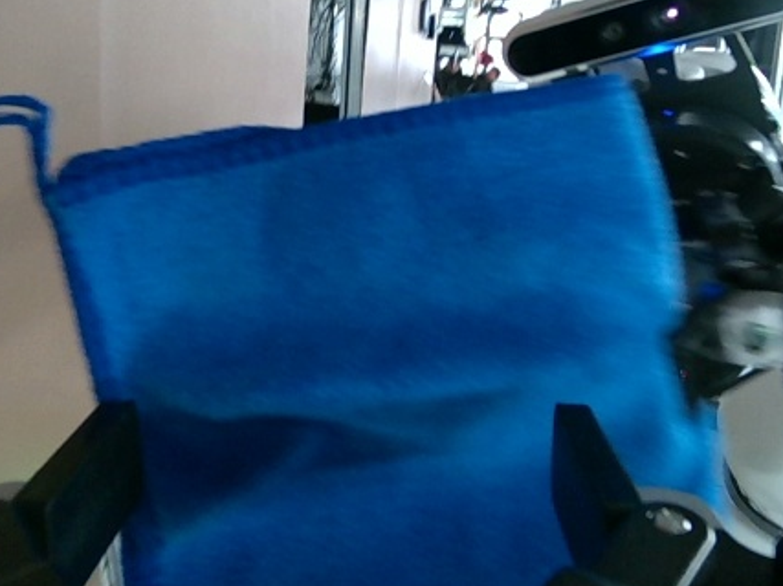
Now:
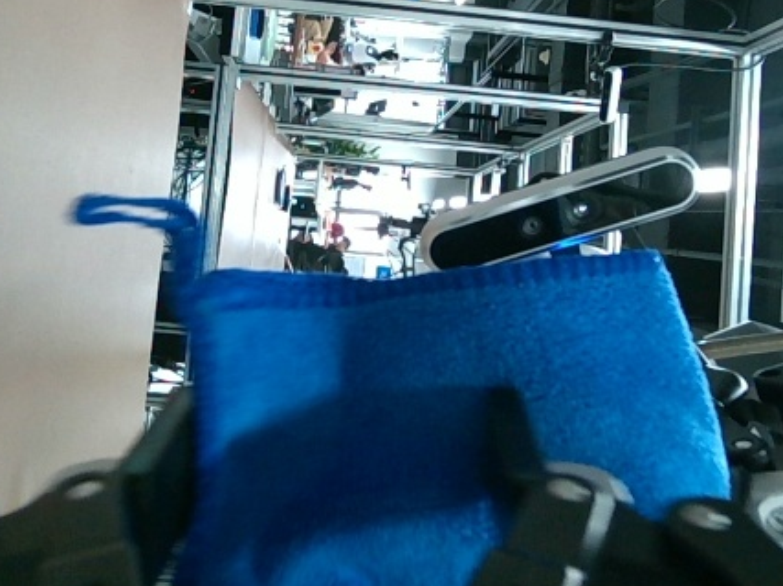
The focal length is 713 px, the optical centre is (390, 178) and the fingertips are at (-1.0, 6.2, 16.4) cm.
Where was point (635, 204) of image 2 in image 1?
[734, 8]
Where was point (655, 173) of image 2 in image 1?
out of view
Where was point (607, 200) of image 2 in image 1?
[701, 4]
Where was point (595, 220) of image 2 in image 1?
[684, 26]
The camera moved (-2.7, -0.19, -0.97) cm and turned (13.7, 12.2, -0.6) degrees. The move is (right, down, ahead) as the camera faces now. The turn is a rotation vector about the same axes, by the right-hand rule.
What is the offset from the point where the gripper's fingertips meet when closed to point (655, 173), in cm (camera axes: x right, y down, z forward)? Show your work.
In image 1: out of view, so can't triangulate
Estimated depth ≈ 25.0 cm
Right of the camera = (x - centre x) * depth / focal length = (655 - 390) * 25.0 / 713 = 9.3 cm
Down from the camera = (y - centre y) * depth / focal length = (173 - 178) * 25.0 / 713 = -0.2 cm
From the fingertips = (right, down, depth) - fingertips = (9.3, -0.2, 25.0) - (-1.0, 6.2, 16.4) = (10.3, -6.4, 8.6) cm
Would closing now pinch that exact spot? no
